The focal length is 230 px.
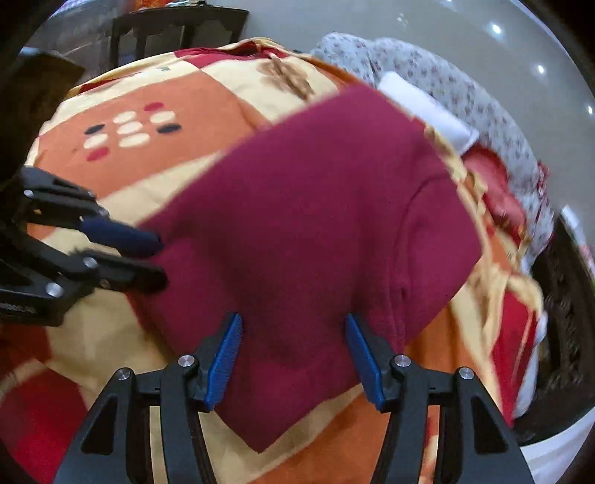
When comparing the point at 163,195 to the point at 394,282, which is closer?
the point at 394,282

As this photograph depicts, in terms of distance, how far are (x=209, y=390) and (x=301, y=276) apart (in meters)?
0.07

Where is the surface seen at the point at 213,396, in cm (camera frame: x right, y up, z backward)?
(-2.7, -4.7, -6.3)

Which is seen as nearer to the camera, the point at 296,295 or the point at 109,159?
the point at 296,295

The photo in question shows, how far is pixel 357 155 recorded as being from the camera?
0.13m

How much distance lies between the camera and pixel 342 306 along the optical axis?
0.12m

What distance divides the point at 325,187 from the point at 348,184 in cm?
1.4

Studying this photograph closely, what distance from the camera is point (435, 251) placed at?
12.4 cm

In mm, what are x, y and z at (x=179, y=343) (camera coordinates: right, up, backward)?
(-66, -50, -114)

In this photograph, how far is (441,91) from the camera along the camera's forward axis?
543 mm

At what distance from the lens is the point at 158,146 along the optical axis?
208 millimetres

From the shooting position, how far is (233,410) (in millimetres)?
104

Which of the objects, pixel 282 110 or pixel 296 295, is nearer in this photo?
pixel 296 295

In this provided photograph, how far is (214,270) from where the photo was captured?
0.412 feet

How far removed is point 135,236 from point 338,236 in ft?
0.42

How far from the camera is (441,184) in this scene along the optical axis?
0.438 feet

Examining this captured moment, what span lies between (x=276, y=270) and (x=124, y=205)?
6.30 inches

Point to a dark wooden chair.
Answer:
(174, 26)
